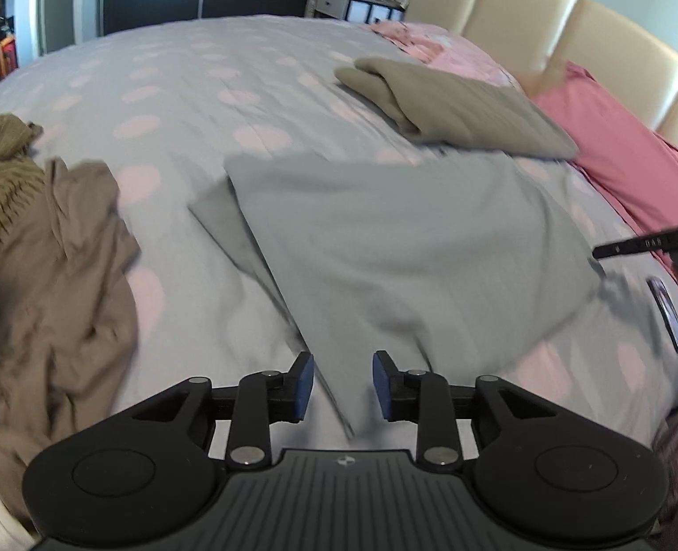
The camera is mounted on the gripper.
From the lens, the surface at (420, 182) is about 37.1 cm away.
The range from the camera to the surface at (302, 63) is 62.0 cm.
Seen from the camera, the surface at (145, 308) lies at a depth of 20.3 cm.
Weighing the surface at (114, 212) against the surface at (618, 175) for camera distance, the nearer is the surface at (114, 212).
